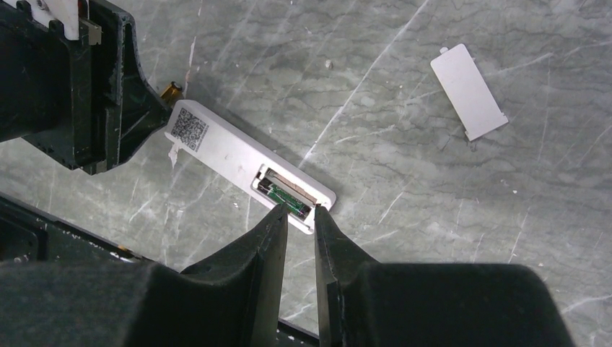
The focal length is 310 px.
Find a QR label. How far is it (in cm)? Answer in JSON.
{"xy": [190, 128], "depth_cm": 25.0}
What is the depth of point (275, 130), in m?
0.254
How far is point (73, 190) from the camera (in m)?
0.324
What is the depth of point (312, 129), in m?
0.246
